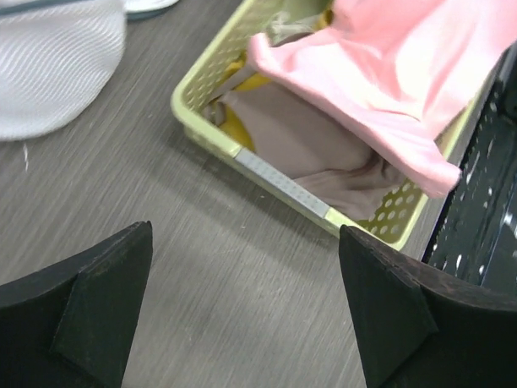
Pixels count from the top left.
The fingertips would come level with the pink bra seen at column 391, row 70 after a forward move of 19.4 centimetres.
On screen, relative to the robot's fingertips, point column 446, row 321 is lower.
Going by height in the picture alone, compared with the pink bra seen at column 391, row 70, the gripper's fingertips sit lower.
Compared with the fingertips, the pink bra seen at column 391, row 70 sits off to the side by 12.3 centimetres to the right.
